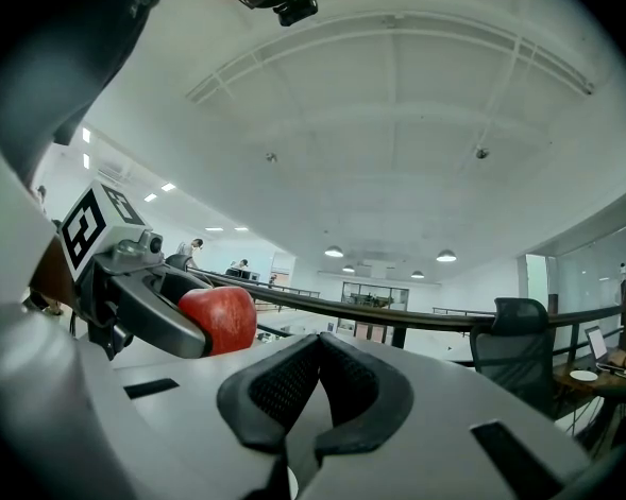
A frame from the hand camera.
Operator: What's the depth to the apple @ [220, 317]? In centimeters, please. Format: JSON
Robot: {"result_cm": 11}
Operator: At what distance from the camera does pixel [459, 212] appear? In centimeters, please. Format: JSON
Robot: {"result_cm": 311}
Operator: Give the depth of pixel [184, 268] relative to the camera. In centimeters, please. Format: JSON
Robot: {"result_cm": 101}
